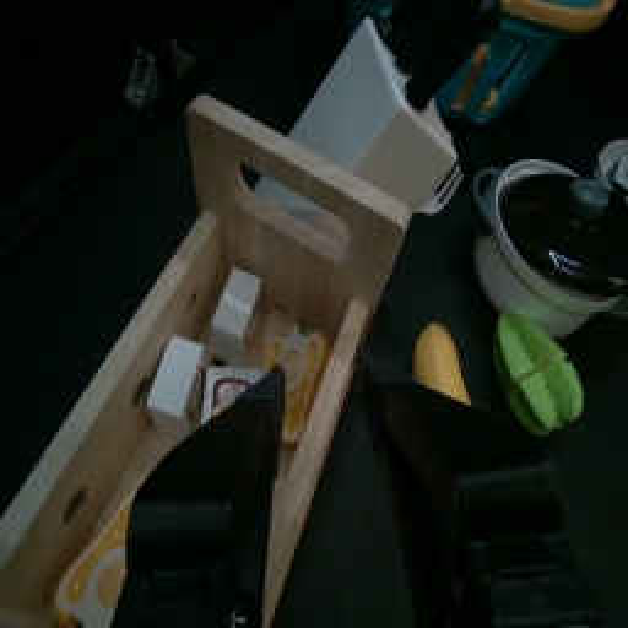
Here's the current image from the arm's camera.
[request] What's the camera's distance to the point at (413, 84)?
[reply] 8.5 in
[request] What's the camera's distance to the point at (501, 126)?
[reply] 17.4 in
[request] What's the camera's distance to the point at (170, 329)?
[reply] 8.8 in
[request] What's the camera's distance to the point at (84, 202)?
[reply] 12.7 in
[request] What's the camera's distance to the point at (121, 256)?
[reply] 12.1 in
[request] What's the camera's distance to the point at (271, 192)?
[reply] 11.1 in
